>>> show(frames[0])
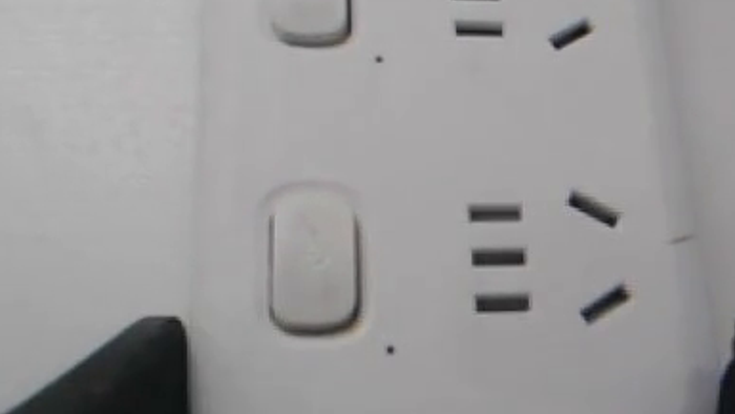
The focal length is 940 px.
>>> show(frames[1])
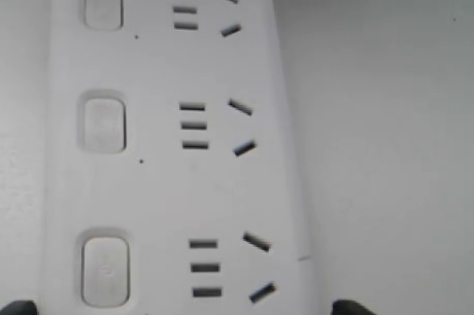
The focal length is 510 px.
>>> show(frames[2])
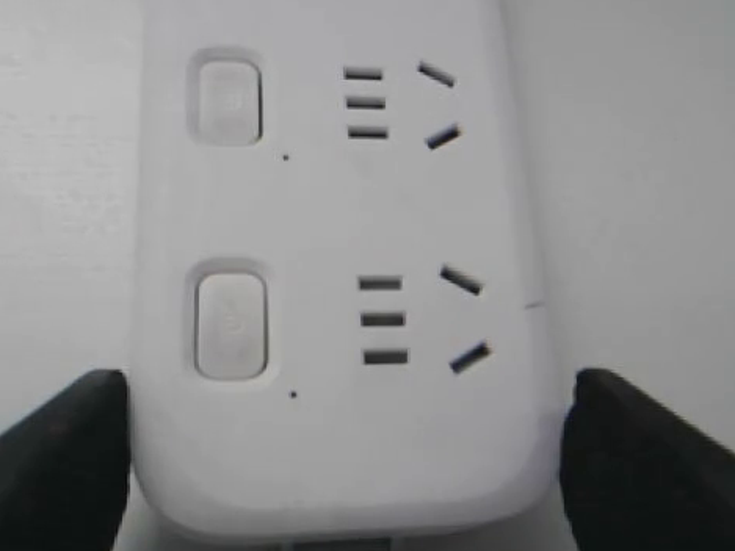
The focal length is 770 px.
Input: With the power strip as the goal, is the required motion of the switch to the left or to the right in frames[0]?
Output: Right
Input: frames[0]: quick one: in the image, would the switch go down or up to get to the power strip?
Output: Down
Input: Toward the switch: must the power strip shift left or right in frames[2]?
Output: Left
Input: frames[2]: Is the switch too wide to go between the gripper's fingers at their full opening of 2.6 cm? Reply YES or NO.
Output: NO
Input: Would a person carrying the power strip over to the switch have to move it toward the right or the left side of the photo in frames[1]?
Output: Left
